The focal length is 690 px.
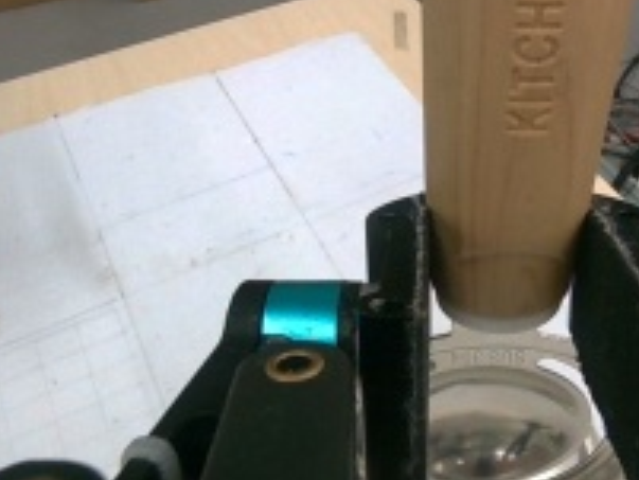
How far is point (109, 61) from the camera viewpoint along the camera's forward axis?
650mm

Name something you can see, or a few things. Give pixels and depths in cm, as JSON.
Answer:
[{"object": "wooden handle", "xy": [532, 71], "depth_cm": 8.0}]

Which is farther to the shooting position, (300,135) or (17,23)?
(17,23)

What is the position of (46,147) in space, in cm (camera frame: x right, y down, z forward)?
(-20.2, -7.0, 55.9)

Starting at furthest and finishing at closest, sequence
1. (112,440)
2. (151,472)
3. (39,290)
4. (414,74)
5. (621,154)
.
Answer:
(621,154) > (414,74) > (39,290) > (112,440) > (151,472)

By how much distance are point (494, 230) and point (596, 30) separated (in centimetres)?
3.0

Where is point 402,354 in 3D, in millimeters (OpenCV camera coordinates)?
(9, 13, 76)

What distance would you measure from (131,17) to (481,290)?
1.908 m

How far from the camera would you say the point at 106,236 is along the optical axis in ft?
1.621

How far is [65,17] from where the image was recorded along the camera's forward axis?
186.9cm

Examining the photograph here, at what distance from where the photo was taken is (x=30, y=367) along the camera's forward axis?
1.419 feet

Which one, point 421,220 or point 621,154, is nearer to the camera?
point 421,220

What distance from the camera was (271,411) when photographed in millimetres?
62

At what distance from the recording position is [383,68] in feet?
1.930

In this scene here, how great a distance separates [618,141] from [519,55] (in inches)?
59.04

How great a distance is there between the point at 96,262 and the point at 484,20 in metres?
0.435

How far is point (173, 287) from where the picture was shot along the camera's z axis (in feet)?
1.509

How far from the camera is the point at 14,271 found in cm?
48.1
